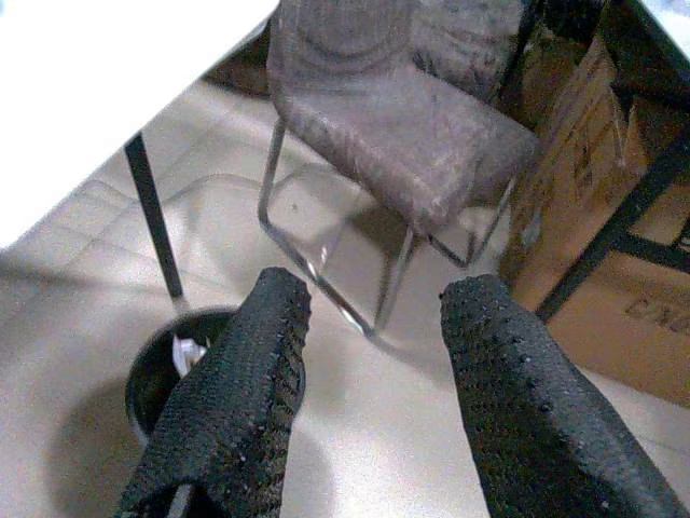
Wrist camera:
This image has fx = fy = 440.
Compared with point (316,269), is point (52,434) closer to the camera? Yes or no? yes
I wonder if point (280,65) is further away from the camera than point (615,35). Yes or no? no
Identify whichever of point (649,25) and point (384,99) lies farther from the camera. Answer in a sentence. Of the pair point (649,25) and point (384,99), the one farther out is point (384,99).
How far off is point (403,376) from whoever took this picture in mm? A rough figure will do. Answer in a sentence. The estimated depth of point (403,376) from the camera is 908 mm.
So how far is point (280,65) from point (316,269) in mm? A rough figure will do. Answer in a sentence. The distance separating point (280,65) and point (316,269) is roughly 464 mm.
